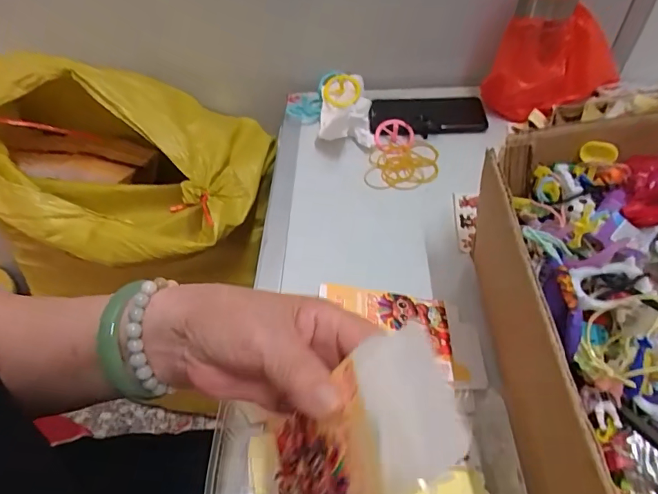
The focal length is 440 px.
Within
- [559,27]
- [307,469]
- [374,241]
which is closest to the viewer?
[307,469]

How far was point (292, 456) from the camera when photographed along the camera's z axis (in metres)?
0.24

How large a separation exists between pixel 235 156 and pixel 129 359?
1.317 feet

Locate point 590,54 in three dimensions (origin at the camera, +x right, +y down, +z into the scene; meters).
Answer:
(0.319, -0.235, 0.539)

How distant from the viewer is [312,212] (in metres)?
0.66

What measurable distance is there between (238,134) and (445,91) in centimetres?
31.0

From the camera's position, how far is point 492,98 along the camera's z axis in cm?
59.3

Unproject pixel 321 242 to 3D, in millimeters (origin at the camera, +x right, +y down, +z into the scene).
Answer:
(-11, -7, 696)

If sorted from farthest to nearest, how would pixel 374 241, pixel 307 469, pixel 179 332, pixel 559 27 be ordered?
pixel 374 241
pixel 559 27
pixel 179 332
pixel 307 469

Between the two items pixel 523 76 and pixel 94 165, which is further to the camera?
pixel 94 165

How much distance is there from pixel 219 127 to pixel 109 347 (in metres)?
0.43

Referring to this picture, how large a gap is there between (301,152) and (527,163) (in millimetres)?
341

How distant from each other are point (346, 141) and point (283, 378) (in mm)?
434

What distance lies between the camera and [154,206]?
2.163 feet

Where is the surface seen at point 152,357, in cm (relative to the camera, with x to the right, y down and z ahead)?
(-10.7, 6.7, 26.8)

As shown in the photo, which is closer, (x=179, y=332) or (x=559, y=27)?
(x=179, y=332)

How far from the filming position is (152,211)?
2.177 ft

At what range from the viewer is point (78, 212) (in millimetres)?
571

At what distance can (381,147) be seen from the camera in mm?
581

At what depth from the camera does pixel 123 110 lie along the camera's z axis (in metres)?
0.54

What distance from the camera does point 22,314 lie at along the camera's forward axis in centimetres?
28.7

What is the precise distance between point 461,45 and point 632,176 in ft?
1.85

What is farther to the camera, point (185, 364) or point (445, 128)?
point (445, 128)
